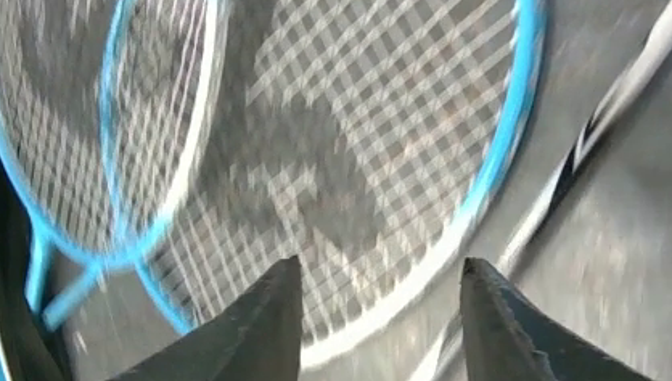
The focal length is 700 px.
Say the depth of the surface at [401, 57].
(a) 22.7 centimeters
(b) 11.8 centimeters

a

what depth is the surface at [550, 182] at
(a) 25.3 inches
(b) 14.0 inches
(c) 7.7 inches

c

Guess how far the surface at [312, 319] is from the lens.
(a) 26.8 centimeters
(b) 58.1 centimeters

a

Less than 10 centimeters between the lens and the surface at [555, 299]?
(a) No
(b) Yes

a

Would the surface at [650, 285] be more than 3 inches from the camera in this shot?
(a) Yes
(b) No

a

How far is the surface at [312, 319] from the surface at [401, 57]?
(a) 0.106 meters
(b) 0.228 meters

a

